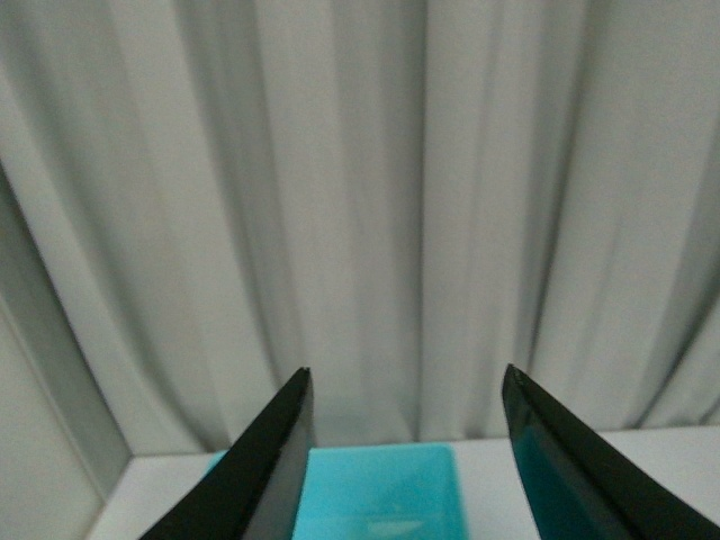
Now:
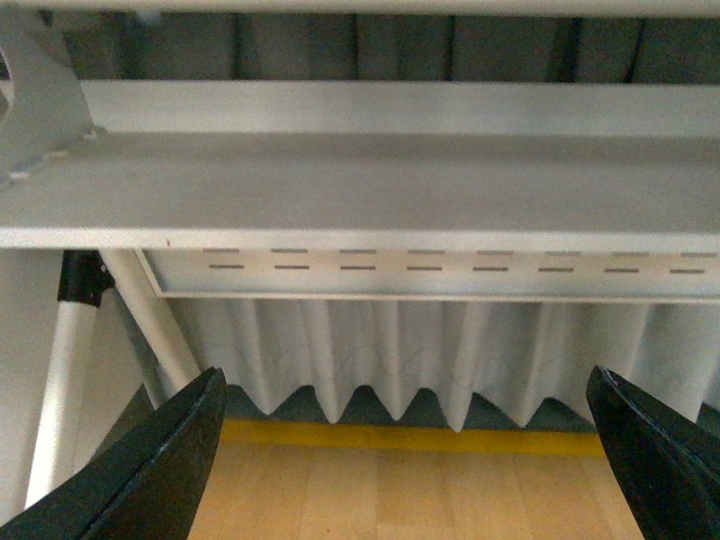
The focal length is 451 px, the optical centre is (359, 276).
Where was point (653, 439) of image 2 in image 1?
on the gripper
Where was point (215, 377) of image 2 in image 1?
on the gripper
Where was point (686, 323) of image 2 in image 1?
out of view
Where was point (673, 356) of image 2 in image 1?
out of view
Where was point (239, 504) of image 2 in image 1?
out of view
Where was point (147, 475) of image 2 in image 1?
on the gripper
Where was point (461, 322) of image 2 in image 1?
hidden
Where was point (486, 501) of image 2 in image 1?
out of view
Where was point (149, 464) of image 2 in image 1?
on the gripper
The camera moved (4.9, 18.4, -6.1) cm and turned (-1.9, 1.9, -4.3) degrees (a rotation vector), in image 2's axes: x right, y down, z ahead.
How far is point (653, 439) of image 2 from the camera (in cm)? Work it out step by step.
In image 1: it moves with the camera, so can't triangulate
Depth ≈ 7.8 cm
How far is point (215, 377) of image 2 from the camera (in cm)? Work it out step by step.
In image 1: it moves with the camera, so can't triangulate
Depth ≈ 9.3 cm
